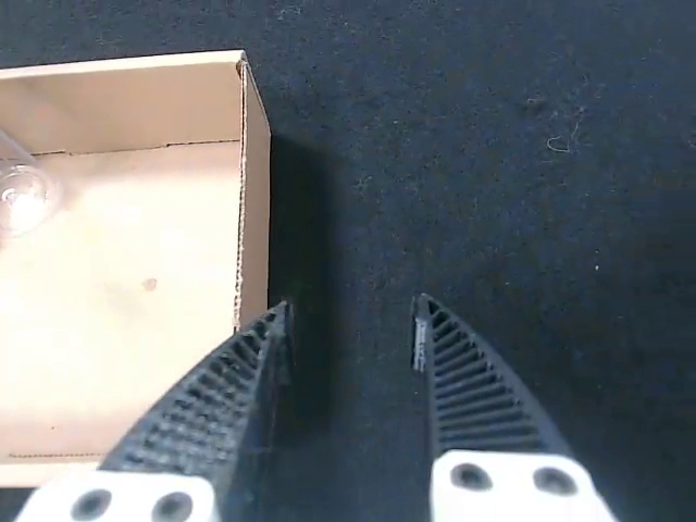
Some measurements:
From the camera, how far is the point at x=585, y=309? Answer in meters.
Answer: roughly 0.189 meters
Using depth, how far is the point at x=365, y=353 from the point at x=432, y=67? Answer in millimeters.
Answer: roughly 140 millimeters
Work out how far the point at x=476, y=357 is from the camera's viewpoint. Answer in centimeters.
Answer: roughly 11.2 centimeters
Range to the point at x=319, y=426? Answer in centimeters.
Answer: roughly 18.5 centimeters
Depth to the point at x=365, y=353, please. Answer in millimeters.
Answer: roughly 193 millimeters
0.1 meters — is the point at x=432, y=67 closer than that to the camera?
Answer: nope
